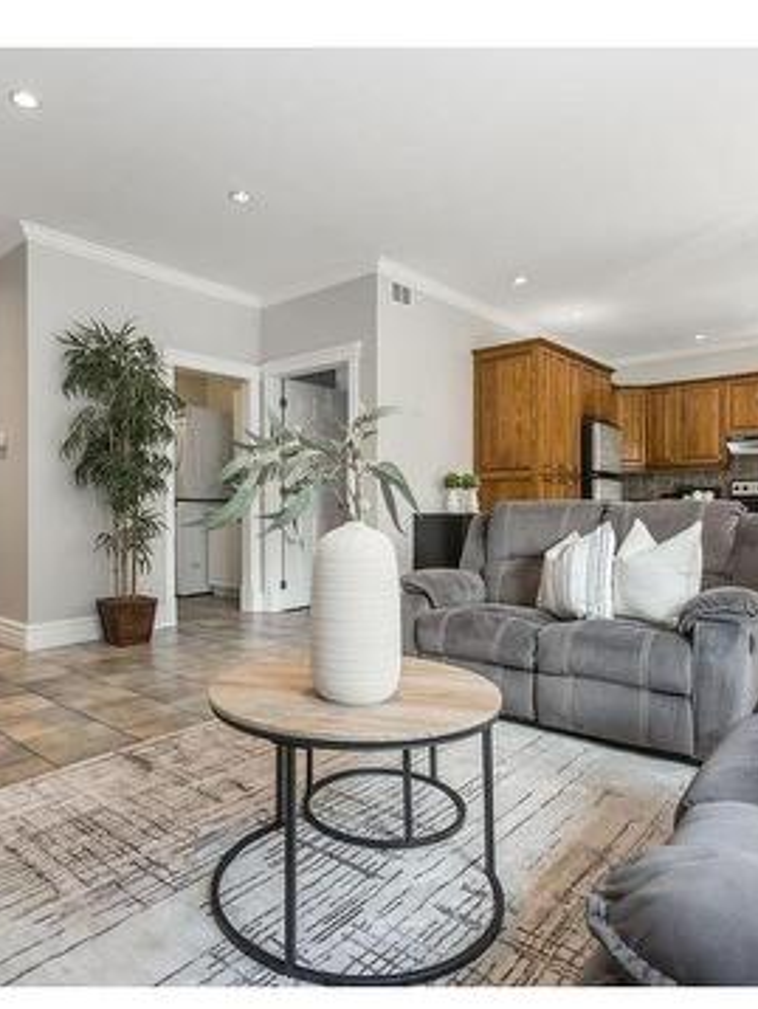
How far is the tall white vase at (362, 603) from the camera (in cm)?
137.0
